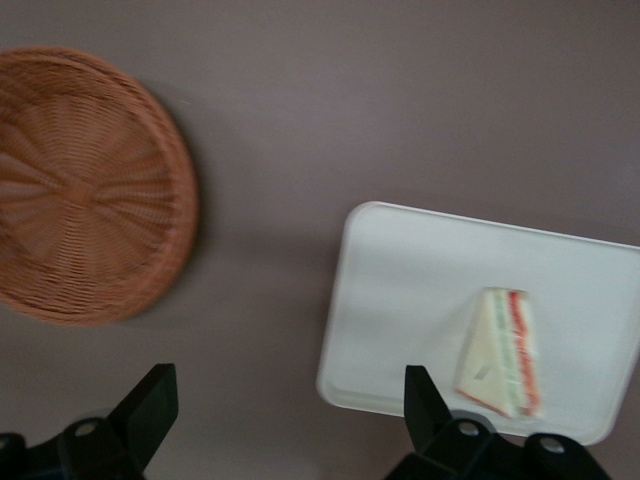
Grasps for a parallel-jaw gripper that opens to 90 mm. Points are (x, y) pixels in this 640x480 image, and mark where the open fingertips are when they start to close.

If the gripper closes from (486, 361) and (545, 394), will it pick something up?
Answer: Yes

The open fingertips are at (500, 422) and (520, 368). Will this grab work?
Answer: No

